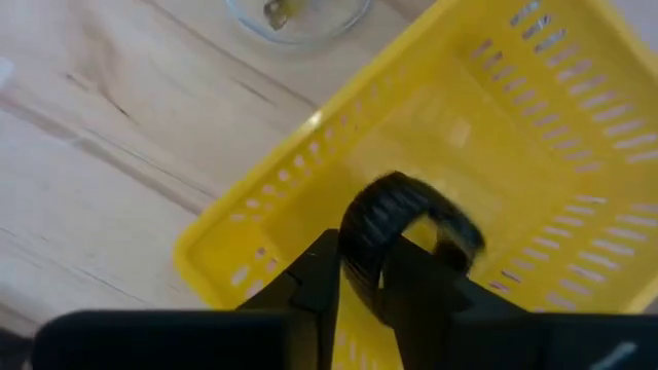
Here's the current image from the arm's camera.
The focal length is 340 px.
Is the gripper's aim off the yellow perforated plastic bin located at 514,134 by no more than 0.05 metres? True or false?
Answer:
False
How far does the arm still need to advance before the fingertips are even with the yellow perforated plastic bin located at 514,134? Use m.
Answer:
0.065 metres
